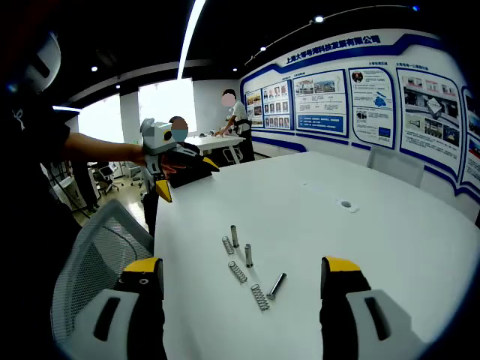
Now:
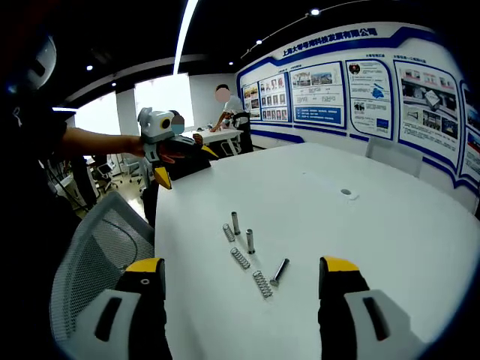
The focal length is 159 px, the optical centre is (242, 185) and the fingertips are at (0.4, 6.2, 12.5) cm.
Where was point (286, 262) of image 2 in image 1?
[283, 276]
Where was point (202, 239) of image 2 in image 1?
[201, 251]
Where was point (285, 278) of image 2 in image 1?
[282, 292]
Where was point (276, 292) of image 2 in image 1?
[273, 305]
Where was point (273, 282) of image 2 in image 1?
[270, 296]
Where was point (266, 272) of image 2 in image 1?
[264, 286]
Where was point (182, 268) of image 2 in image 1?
[181, 279]
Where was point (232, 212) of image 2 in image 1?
[232, 226]
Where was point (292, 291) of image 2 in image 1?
[289, 304]
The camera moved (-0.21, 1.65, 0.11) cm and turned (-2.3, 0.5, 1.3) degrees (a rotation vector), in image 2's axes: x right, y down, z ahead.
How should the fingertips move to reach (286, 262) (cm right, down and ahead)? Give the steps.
Match in image 1: (283, 276)
Lens distortion: too large to triangulate
Depth by eye ≈ 26.2 cm
Right of the camera ≈ 8.1 cm
Down from the camera ≈ 14.2 cm
From the fingertips = (right, down, depth) - fingertips = (8.1, 14.2, 26.2) - (0.4, 6.2, 12.5) = (7.7, 8.0, 13.7) cm
If I closed now, would that point be between the fingertips? no
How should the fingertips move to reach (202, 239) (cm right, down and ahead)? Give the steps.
Match in image 1: (201, 251)
Lens distortion: small
With the camera's turn undone = (201, 251) rotated by (2.3, -0.5, -1.3) degrees = (202, 245)
Shift in y = 245 - 239 = 6 px, too small to triangulate
Depth by eye ≈ 34.8 cm
Right of the camera ≈ -9.5 cm
Down from the camera ≈ 12.6 cm
From the fingertips = (right, down, depth) - fingertips = (-9.5, 12.6, 34.8) - (0.4, 6.2, 12.5) = (-9.9, 6.4, 22.3) cm
If I closed now, would that point be between the fingertips? no
